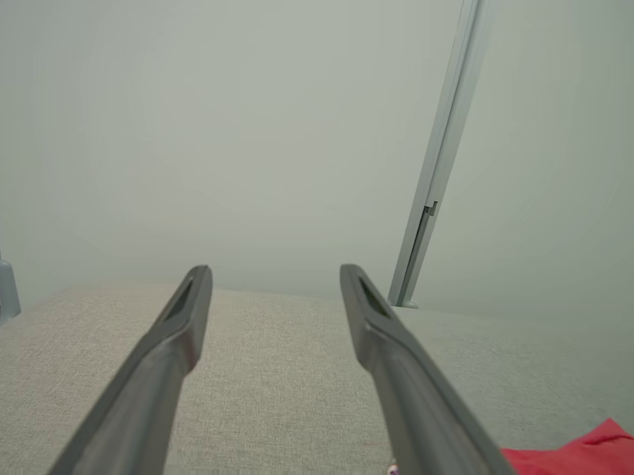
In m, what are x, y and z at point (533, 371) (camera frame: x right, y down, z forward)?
(0.256, 0.159, 0.393)

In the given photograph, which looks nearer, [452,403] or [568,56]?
[452,403]

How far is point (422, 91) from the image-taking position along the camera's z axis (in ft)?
2.29

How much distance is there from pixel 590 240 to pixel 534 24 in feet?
1.68

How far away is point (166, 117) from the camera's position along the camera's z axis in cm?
63.9

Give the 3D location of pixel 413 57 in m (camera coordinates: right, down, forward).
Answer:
(0.193, -0.363, 0.677)

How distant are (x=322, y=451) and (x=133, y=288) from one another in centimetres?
35.9

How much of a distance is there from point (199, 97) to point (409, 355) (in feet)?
2.28

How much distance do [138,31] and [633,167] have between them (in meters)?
1.11

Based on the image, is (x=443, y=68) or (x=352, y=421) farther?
(x=443, y=68)

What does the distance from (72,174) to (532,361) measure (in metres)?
0.88

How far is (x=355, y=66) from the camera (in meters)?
0.67

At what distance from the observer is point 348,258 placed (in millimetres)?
773

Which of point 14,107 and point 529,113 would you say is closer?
point 14,107

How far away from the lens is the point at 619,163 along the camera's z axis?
0.78 meters

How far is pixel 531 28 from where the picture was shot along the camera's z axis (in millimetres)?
689

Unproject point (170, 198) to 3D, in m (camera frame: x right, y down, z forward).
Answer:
(-0.323, -0.087, 0.682)

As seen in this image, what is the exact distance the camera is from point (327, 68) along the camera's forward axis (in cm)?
66.1

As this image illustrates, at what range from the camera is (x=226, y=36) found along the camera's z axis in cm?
61.7

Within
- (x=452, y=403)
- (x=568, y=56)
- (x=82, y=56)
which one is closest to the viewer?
(x=452, y=403)

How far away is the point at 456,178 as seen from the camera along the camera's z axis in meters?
0.76

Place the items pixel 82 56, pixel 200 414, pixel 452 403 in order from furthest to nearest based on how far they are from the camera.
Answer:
pixel 82 56
pixel 200 414
pixel 452 403

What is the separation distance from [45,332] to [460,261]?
0.82 metres
